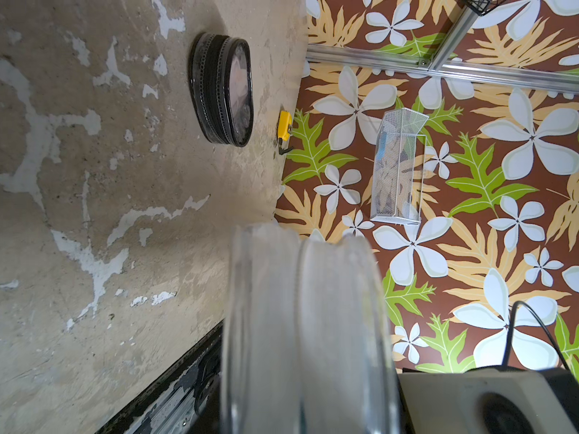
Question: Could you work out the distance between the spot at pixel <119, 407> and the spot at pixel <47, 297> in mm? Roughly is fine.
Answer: 143 mm

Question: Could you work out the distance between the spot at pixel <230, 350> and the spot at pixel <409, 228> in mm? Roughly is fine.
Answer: 755 mm

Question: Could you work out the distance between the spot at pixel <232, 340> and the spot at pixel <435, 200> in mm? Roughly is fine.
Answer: 795 mm

